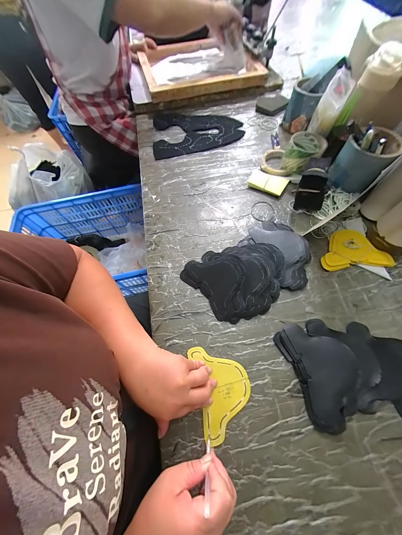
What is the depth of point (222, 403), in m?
0.31
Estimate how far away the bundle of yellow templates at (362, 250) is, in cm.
41.1
